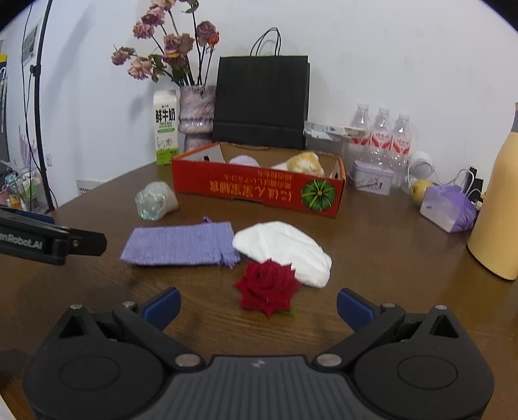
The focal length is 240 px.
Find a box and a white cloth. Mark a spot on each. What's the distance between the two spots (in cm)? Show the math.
Box: pixel (200, 171), depth ≈ 43.2 cm
White cloth: pixel (277, 241), depth ≈ 27.5 cm
Gap in the image plane ≈ 18.1 cm
Depth gap = 43.2 - 27.5 = 15.7 cm
Straight-line distance = √(gap in the image plane² + depth gap²) = √(18.1² + 15.7²) = 24.0 cm
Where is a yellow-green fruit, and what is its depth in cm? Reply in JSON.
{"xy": [418, 190], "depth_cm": 48.1}
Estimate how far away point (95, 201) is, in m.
0.432
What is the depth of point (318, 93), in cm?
60.4
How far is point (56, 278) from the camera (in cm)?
22.1
